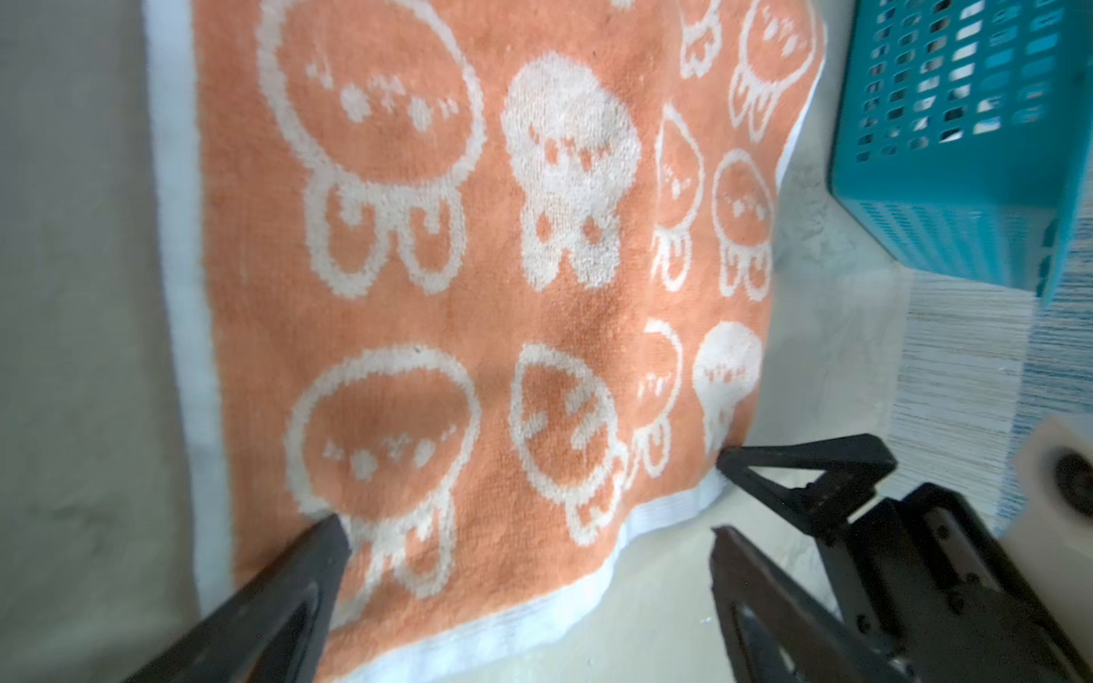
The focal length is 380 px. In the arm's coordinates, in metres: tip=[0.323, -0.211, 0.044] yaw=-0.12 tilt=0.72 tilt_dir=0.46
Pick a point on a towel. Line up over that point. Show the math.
Towel: pixel (468, 195)
Spot straight below the gripper: (474, 507)
Gap right in the picture: about -0.001 m
Gap up in the picture: about 0.083 m
Picture right, in the arm's axes = (cos(yaw), sin(yaw)) = (cos(-0.12), sin(-0.12)) = (0.993, -0.120)
Picture up, in the arm's axes = (-sin(yaw), cos(yaw)) = (0.120, 0.993)
Move = gap right * picture right + gap up * picture up = -0.001 * (0.993, -0.120) + 0.083 * (0.120, 0.993) = (0.009, 0.083) m
New position = tip + move = (0.323, -0.211) + (0.009, 0.083) = (0.332, -0.128) m
Length of the move = sqrt(0.009^2 + 0.083^2) = 0.083 m
Lined up before moving (within 0.02 m)? 0.083 >= 0.02, so no
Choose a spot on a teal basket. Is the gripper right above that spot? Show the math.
Teal basket: pixel (965, 117)
Spot straight below the gripper: (474, 507)
Gap right in the picture: about 0.274 m
Gap up in the picture: about 0.148 m
Picture right, in the arm's axes = (cos(yaw), sin(yaw)) = (cos(-0.12), sin(-0.12)) = (0.993, -0.120)
Picture up, in the arm's axes = (-sin(yaw), cos(yaw)) = (0.120, 0.993)
Move = gap right * picture right + gap up * picture up = 0.274 * (0.993, -0.120) + 0.148 * (0.120, 0.993) = (0.290, 0.114) m
New position = tip + move = (0.323, -0.211) + (0.290, 0.114) = (0.613, -0.097) m
Length of the move = sqrt(0.290^2 + 0.114^2) = 0.312 m
Lined up (within 0.02 m)? 0.312 >= 0.02, so no
